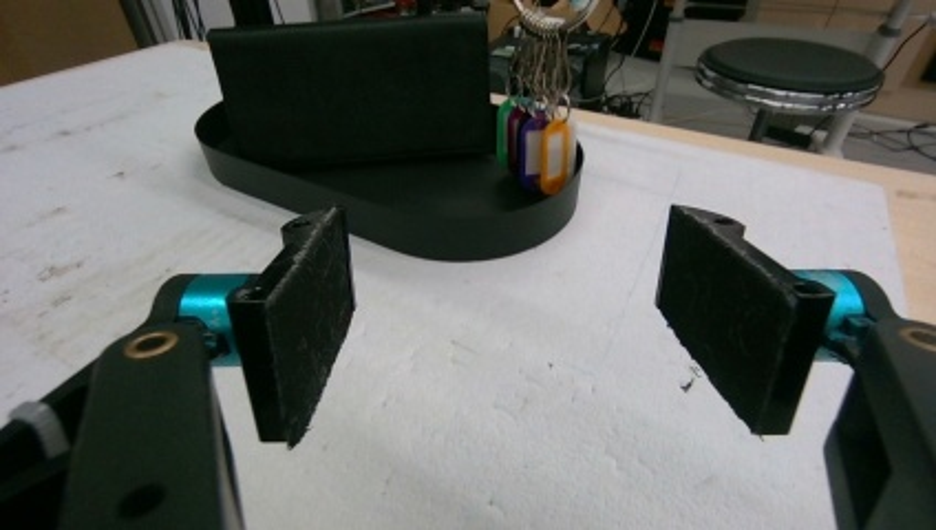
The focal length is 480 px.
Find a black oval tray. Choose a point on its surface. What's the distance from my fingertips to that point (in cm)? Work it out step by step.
Where the fingertips would meet: at (506, 292), depth ~ 11.2 cm
Black oval tray: at (488, 226), depth ~ 25.4 cm
Ahead = object depth - fingertip depth = 25.4 - 11.2 = 14.2 cm
Right of the fingertips ~ 0.2 cm
Down from the fingertips ~ -2.6 cm
Distance = sqrt(ahead**2 + right**2 + down**2) = sqrt(14.2**2 + 0.2**2 + (-2.6)**2) = 14.4 cm
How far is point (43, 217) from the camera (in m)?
0.311
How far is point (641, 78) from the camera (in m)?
2.364
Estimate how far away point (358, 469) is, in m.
0.176
